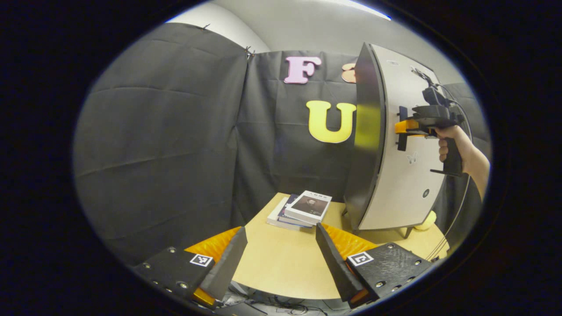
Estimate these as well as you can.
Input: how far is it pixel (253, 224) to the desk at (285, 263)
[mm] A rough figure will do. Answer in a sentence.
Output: It's about 296 mm.
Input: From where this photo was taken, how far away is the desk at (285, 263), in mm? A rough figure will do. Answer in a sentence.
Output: That's 387 mm.
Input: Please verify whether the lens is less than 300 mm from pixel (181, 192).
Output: Nope
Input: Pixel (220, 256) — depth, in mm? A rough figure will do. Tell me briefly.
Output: Depth: 79 mm.
